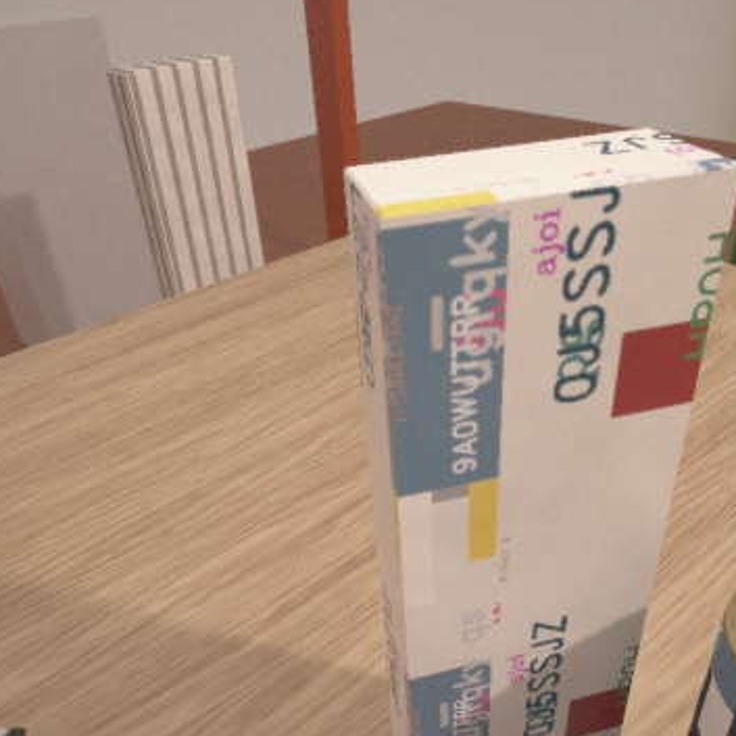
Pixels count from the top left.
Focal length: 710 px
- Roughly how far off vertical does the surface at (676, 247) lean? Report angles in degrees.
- 0°
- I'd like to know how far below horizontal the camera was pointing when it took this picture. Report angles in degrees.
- 30°
